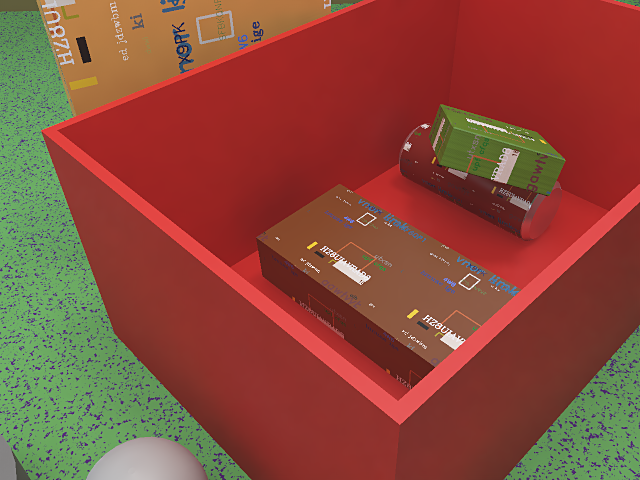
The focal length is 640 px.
Between the box @ (380, 282) and the can @ (478, 192), the nearer to the camera turns out to be the box.
The z-distance from the camera to the surface at (319, 39) is 460 millimeters.
When the surface at (540, 35) and the surface at (177, 151) are compared by camera distance, the farther is the surface at (540, 35).
Measured from the camera, the surface at (489, 105) is 588 millimeters away.
Measured point to point, the can @ (478, 192) and the box @ (380, 282) are 141 millimeters apart.
The surface at (354, 74) is at a depth of 505 millimeters.
